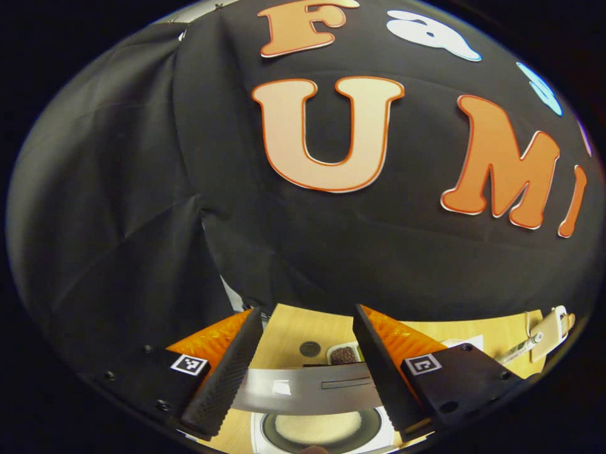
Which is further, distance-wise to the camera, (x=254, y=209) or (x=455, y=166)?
(x=254, y=209)

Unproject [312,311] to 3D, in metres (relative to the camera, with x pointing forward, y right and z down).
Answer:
(0.572, 0.029, 0.297)

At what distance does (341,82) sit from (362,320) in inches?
18.23

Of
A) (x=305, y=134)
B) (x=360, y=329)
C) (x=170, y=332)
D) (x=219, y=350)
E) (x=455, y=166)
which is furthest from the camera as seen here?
(x=170, y=332)

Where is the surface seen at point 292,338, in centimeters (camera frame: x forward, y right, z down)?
(47.8, -3.0, 34.7)

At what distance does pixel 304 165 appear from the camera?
1.492ft

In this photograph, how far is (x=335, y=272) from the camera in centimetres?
58.0

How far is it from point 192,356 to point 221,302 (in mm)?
947

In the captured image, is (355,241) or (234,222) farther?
(234,222)

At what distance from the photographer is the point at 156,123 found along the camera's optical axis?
1.355ft

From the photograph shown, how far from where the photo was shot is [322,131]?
0.40m

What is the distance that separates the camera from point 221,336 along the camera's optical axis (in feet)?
0.32

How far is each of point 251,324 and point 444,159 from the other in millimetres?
440

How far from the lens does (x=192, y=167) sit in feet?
1.92

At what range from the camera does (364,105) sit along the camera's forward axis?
1.071 feet

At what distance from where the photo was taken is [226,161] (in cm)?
54.5

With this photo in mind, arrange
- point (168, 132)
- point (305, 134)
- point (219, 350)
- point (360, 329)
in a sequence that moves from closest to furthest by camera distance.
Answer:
point (219, 350)
point (360, 329)
point (305, 134)
point (168, 132)

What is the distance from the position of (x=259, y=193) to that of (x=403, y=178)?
0.39m

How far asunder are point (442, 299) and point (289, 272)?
51.6 centimetres

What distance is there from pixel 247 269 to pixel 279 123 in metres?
0.62

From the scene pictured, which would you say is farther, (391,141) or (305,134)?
(305,134)

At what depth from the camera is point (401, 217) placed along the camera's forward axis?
0.42 m

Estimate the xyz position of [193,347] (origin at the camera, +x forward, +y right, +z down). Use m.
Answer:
(0.080, -0.061, 0.075)
